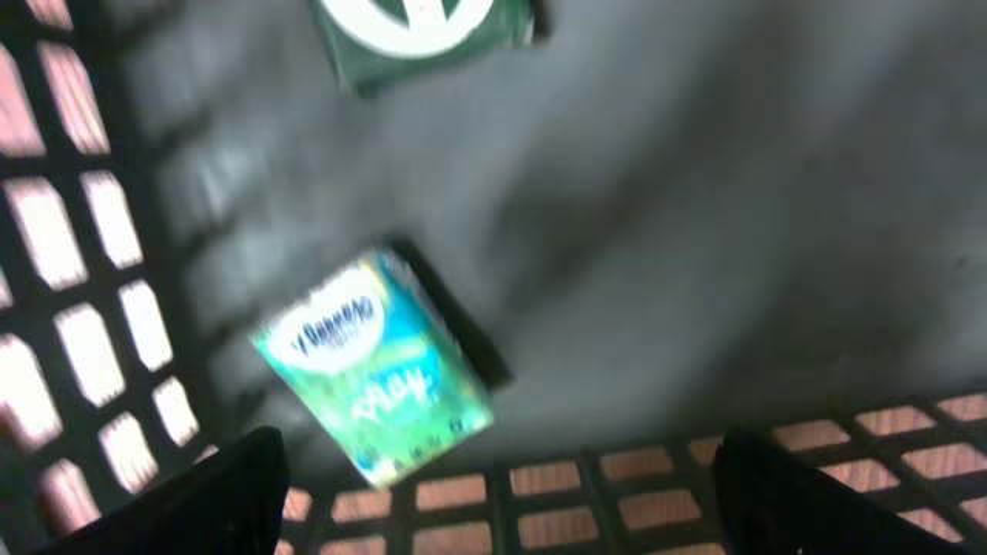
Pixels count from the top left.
Guess how far the teal packet near (358, 346) is from the lens. I need it in cm. Just the number.

16.6

In which lateral direction, left or right, does the teal packet near (358, 346) sit relative to the gripper?

left

